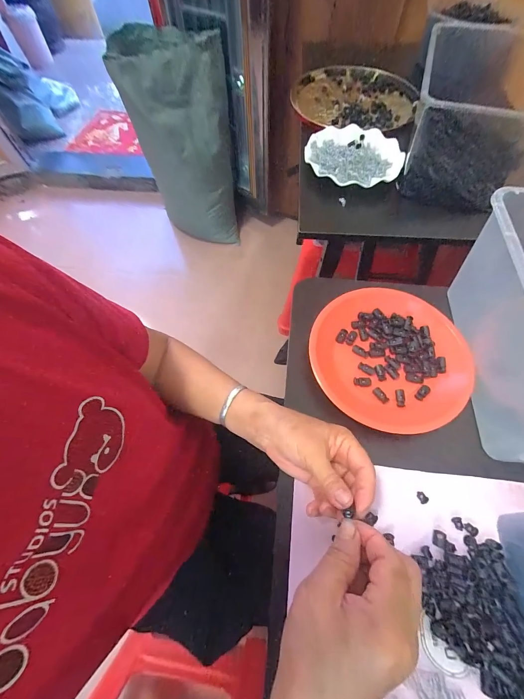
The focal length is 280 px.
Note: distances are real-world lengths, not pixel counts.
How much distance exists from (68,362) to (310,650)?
9.96 inches

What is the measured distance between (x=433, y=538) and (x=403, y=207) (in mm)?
560

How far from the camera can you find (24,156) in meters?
1.592

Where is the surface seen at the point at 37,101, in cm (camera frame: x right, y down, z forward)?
(-146.8, -161.8, 183.3)

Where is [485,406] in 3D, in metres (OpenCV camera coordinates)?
(0.270, 0.068, 0.339)

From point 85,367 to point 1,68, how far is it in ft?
8.485

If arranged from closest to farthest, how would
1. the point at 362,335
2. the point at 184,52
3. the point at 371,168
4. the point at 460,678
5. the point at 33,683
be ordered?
the point at 33,683, the point at 460,678, the point at 362,335, the point at 371,168, the point at 184,52

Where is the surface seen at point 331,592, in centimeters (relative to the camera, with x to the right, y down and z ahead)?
(4.6, 16.1, 18.6)

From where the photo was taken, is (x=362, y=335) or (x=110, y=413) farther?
(x=362, y=335)

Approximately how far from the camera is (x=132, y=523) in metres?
0.287

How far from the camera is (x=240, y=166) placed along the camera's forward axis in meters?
1.419

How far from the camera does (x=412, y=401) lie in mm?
347

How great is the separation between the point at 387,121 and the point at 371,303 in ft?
1.701

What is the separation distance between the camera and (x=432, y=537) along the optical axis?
285 mm

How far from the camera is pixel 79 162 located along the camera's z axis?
5.556ft

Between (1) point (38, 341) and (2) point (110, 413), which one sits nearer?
(1) point (38, 341)

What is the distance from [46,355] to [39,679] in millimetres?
225

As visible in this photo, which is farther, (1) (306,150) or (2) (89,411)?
(1) (306,150)

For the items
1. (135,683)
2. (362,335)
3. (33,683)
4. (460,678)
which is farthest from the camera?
(135,683)

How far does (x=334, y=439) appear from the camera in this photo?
0.930 feet

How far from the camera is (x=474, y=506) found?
29.7 centimetres

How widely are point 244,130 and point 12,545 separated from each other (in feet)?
5.061

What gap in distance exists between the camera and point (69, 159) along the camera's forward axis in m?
1.699
